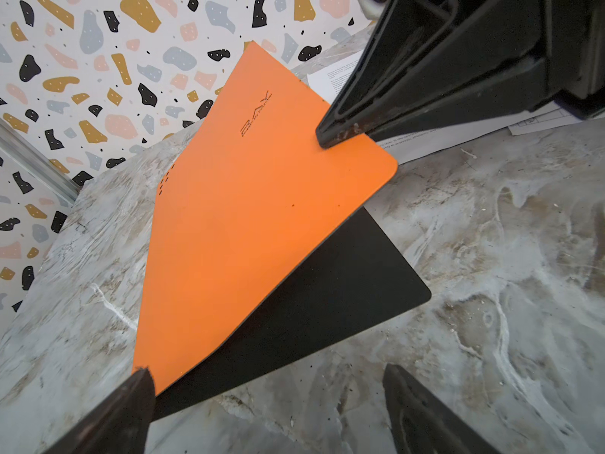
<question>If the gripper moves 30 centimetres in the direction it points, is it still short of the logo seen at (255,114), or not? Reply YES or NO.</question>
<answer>NO</answer>
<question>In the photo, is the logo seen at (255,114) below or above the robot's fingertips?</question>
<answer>above</answer>
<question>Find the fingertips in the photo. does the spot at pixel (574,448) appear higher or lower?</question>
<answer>lower</answer>
